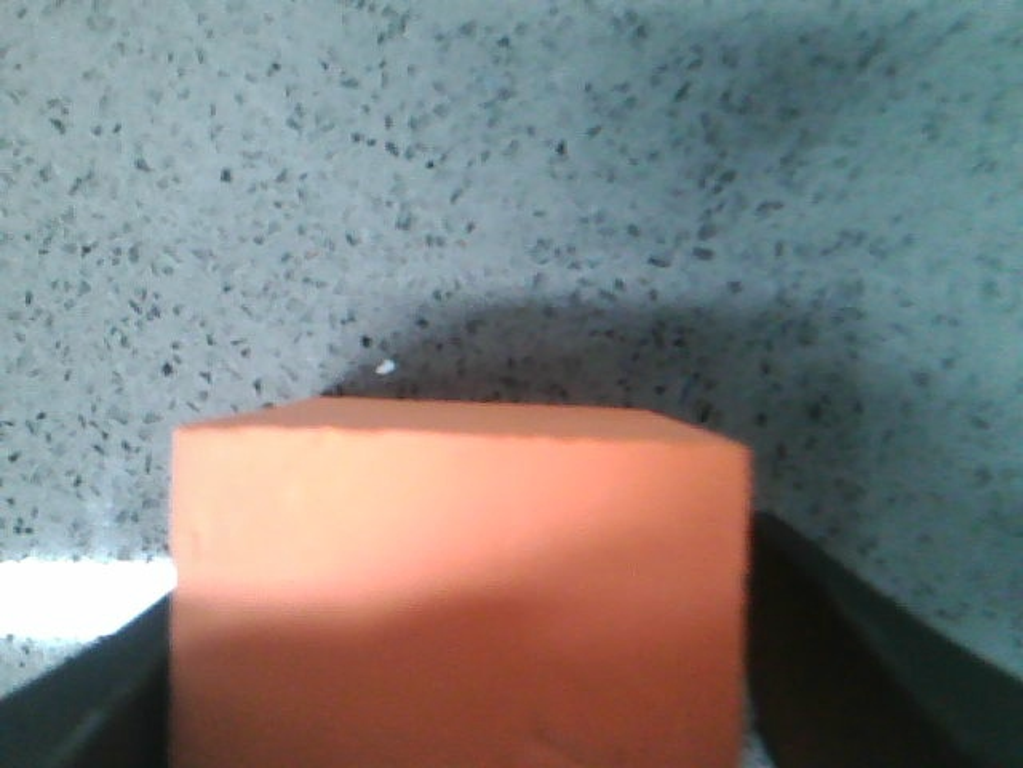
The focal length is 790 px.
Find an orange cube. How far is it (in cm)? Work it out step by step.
Pixel: (424, 584)
Edges: (179, 583), (744, 583)
Apparent size = 744 − 179 = 565 px
Real size ≈ 5.7 cm
Depth = focal length × real size / apparent size = 790 × 5.7 / 565 = 8.0 cm
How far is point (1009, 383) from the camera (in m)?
0.146
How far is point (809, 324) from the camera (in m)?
0.145
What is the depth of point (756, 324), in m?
0.145
